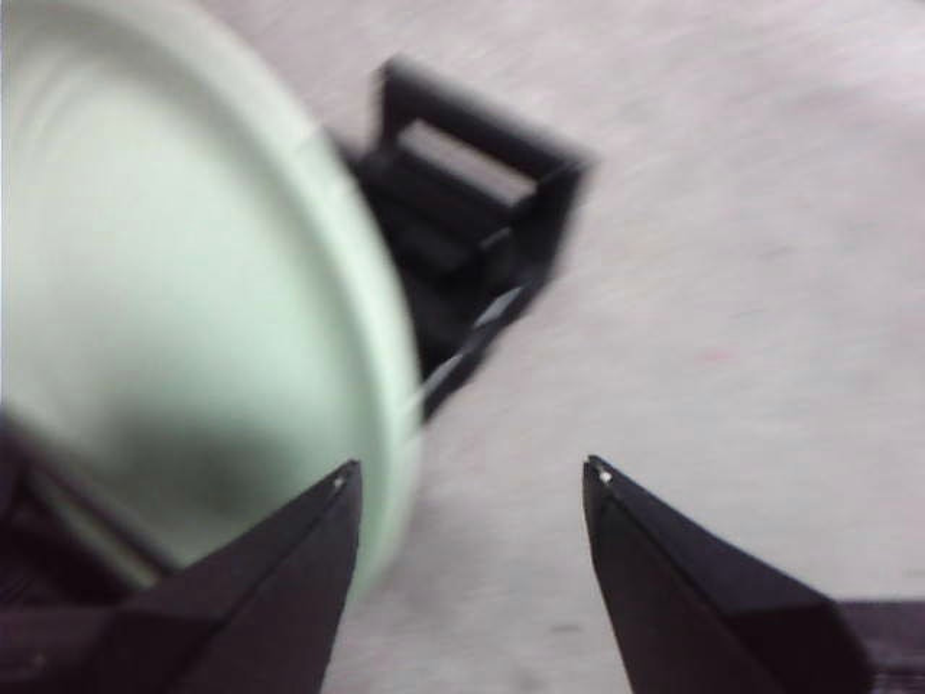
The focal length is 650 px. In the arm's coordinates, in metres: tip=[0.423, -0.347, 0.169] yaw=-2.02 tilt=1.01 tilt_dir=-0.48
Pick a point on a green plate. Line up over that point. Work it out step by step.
Green plate: pixel (174, 289)
Where the gripper would land: (460, 662)
Offset right in the picture ≈ -0.091 m
Offset up in the picture ≈ 0.078 m
Picture right, in the arm's axes = (cos(yaw), sin(yaw)) = (cos(-2.02), sin(-2.02)) = (-0.434, -0.901)
Picture up, in the arm's axes = (-sin(yaw), cos(yaw)) = (0.901, -0.434)
Move = offset right × picture right + offset up × picture up = -0.091 × (-0.434, -0.901) + 0.078 × (0.901, -0.434) = (0.110, 0.048) m
Goal = tip + move = (0.423, -0.347) + (0.110, 0.048) = (0.533, -0.299) m
Distance to move = √(0.110² + 0.048²) = 0.120 m
Lined up before moving (within 0.02 m)? 0.120 ≥ 0.02, so no
